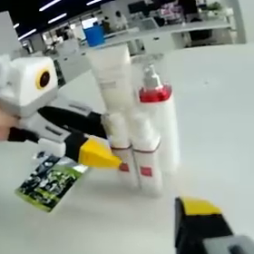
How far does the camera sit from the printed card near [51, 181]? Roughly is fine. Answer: That's 31cm.
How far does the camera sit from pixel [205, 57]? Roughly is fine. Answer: That's 76cm.
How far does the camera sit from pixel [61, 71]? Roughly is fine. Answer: That's 316cm.
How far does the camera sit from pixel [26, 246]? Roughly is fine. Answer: That's 20cm.
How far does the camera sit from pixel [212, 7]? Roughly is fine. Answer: That's 420cm.
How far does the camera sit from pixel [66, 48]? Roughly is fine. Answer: That's 302cm.
